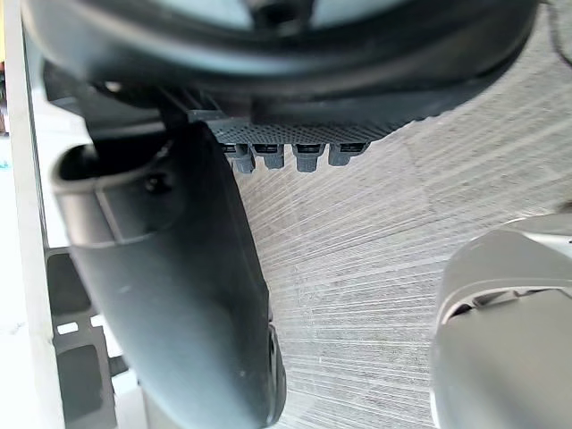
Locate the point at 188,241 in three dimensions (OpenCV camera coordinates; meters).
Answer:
(-0.022, 0.005, 0.058)

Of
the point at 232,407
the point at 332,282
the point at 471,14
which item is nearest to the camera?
the point at 471,14

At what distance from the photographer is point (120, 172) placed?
58 mm

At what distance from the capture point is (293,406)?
1.09m

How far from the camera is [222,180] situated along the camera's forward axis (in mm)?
67

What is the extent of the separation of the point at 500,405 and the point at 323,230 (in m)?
0.70

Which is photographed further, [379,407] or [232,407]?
[379,407]

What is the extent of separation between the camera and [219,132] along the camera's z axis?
8.1 cm

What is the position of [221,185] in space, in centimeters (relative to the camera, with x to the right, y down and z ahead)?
(-1.7, -0.8, 6.5)

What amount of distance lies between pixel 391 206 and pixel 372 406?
1.942 ft

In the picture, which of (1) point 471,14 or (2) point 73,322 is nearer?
(1) point 471,14

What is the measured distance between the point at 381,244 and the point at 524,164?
13.48 inches

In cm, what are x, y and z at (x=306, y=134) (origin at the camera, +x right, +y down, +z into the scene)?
(0.5, -2.6, 8.3)

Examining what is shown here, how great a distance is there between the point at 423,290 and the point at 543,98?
0.44 metres

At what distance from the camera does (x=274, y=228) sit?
3.542 ft

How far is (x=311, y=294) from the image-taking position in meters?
0.95

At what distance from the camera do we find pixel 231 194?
0.227 feet

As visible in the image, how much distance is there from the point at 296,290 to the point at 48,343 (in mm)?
772

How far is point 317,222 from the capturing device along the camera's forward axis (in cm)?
89.0

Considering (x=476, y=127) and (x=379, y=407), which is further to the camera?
(x=379, y=407)

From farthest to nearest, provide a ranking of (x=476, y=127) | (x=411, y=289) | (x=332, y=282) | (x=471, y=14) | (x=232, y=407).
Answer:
(x=332, y=282) > (x=411, y=289) > (x=476, y=127) > (x=232, y=407) > (x=471, y=14)

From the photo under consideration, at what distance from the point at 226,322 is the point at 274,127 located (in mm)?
53

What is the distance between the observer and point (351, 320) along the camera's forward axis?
823 millimetres
